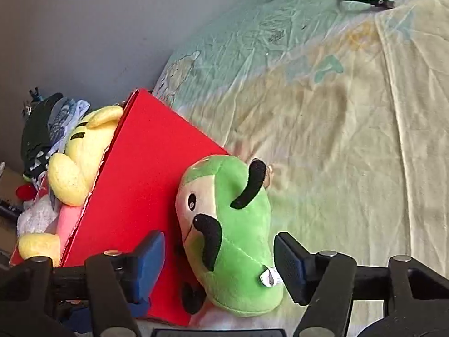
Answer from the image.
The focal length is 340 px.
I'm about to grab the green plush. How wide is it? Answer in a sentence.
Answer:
It's about 6.4 centimetres across.
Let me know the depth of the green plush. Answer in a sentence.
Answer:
It's 23.7 centimetres away.
